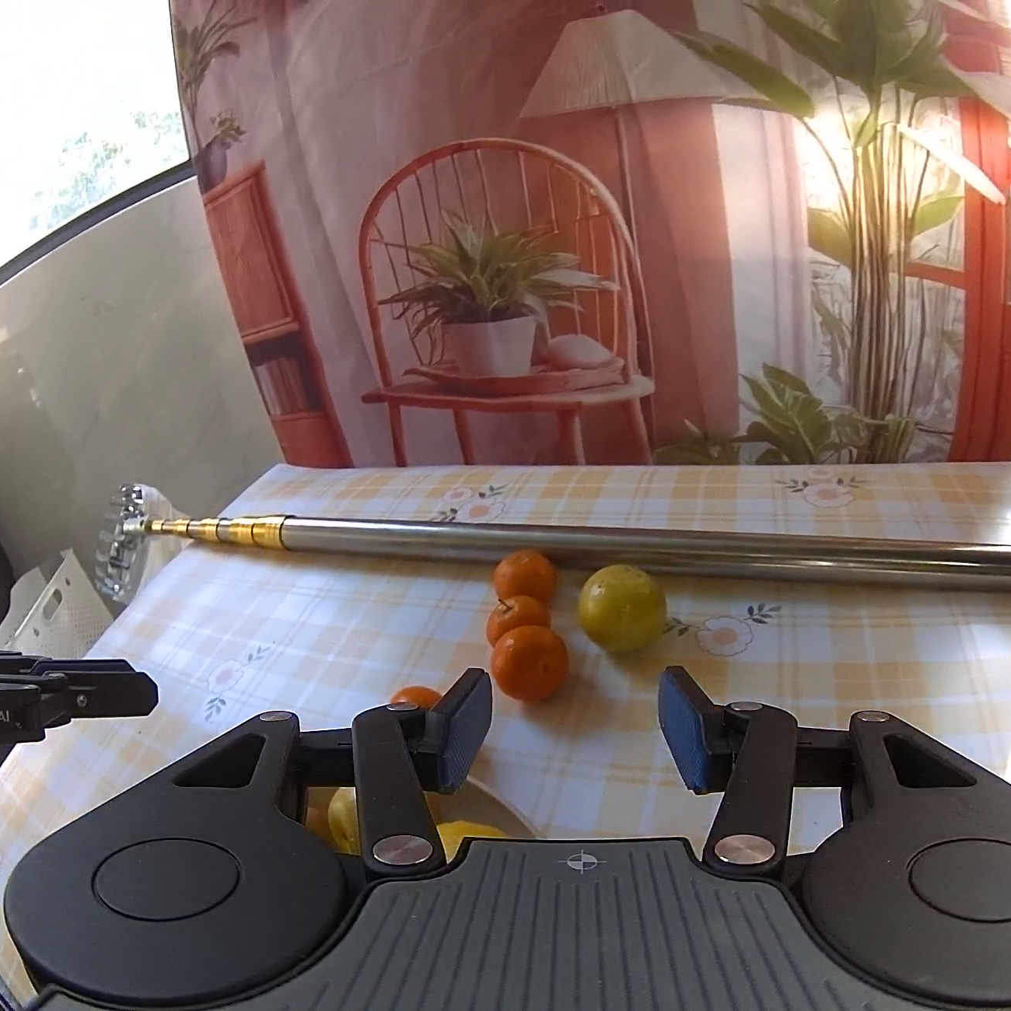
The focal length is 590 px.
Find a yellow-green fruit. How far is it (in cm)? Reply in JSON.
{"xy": [621, 609], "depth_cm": 29.8}
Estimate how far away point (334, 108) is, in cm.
59.8
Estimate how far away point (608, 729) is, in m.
0.275
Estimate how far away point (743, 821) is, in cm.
6.4
